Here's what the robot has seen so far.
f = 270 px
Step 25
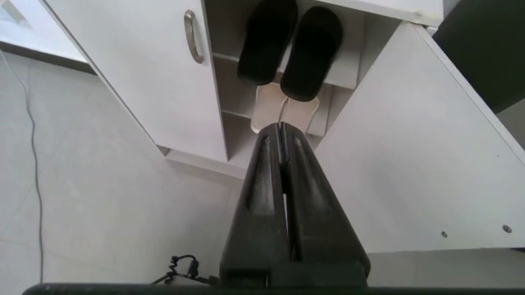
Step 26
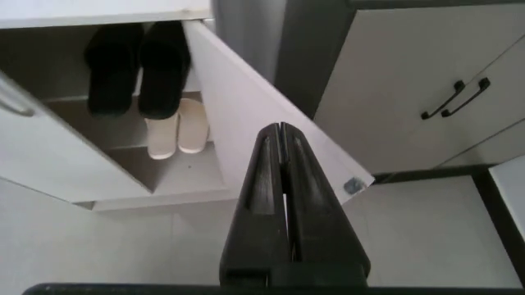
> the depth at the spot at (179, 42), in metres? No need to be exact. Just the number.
0.51
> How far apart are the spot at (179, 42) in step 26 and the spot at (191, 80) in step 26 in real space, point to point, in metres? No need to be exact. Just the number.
0.08
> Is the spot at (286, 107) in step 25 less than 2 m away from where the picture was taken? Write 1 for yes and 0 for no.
1
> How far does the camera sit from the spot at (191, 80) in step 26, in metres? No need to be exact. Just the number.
0.55
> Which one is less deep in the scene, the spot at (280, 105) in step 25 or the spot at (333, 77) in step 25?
spot at (333, 77) in step 25
